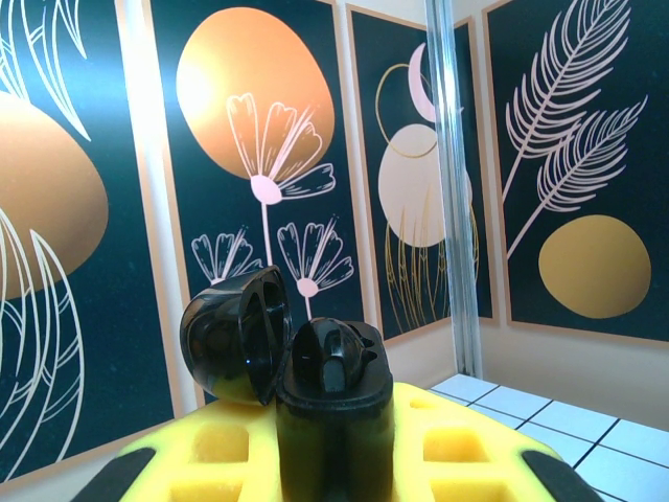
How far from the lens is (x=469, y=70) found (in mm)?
836

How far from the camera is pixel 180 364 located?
557 millimetres

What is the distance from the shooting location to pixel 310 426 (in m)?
0.062

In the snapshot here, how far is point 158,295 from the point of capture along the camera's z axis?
539 millimetres

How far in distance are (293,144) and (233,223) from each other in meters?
0.165

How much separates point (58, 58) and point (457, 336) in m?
0.846

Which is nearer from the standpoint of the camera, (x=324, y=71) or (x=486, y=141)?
(x=324, y=71)

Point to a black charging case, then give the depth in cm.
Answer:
(332, 413), 6.1 cm

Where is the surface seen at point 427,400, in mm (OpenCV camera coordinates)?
(18, 28, 80)

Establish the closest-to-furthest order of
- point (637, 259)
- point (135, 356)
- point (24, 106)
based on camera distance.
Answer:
point (24, 106)
point (135, 356)
point (637, 259)

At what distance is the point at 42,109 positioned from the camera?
1.517 ft

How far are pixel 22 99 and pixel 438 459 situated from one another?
22.13 inches

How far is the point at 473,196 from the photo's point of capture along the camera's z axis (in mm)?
872

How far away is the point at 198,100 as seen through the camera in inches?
22.44

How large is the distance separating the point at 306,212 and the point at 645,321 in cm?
57.5

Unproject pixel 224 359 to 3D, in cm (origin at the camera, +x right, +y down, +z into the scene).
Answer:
(-1.8, 1.8, 7.0)

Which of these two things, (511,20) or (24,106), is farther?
(511,20)

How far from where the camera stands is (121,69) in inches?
20.13
